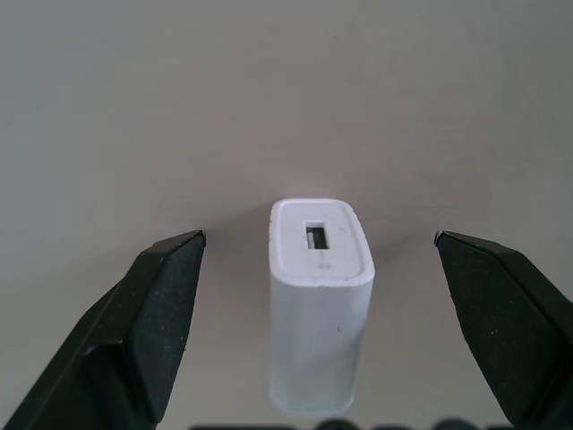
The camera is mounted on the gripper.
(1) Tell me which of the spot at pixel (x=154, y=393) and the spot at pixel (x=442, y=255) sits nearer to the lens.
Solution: When the spot at pixel (x=154, y=393) and the spot at pixel (x=442, y=255) are compared by distance to the camera, the closer is the spot at pixel (x=154, y=393).
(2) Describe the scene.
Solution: A white, rounded rectangular block with a small slot in its end, resembling a USB charger, sits between two dark gripper fingers. The background is a plain, pale grey surface. A row of dark, blurry shapes runs along the bottom edge.
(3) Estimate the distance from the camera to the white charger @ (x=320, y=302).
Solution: The camera depth at the white charger @ (x=320, y=302) is 7.8 cm.
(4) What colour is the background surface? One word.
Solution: Grey
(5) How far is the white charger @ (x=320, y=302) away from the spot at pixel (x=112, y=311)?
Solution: As the crow flies, the white charger @ (x=320, y=302) to the spot at pixel (x=112, y=311) is 4.2 cm.
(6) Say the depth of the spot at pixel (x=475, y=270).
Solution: In this image, the depth of the spot at pixel (x=475, y=270) is roughly 8.4 cm.
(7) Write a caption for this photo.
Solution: A robot gripper's open black fingers flank a small white device with a slot in its end.
